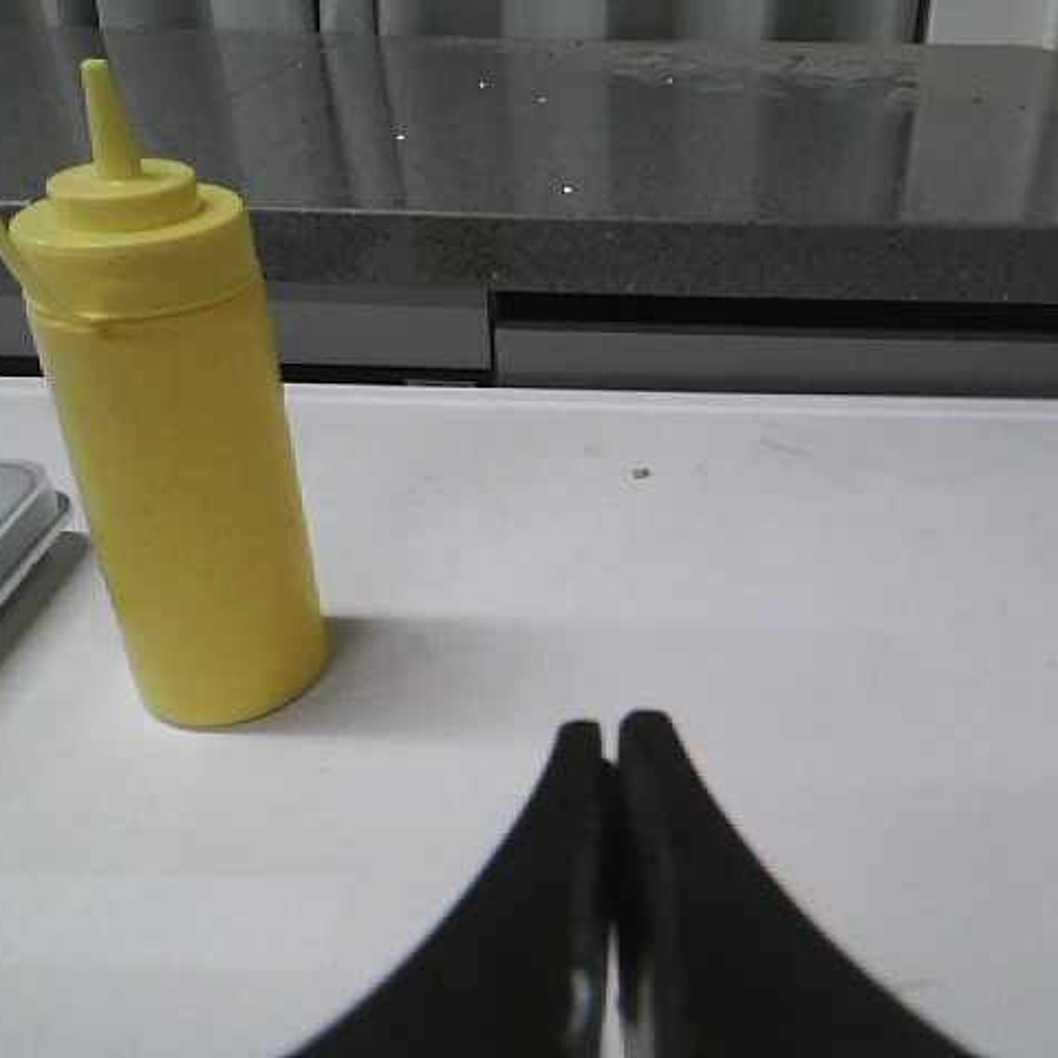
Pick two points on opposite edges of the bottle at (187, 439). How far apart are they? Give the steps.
Actual size ~ 17.6 cm
Edges: (92, 154), (277, 705)
Size in the image = sqrt((277 - 92)**2 + (705 - 154)**2) = 581 px
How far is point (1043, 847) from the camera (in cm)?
31.5
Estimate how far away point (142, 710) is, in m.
0.361
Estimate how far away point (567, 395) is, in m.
0.580
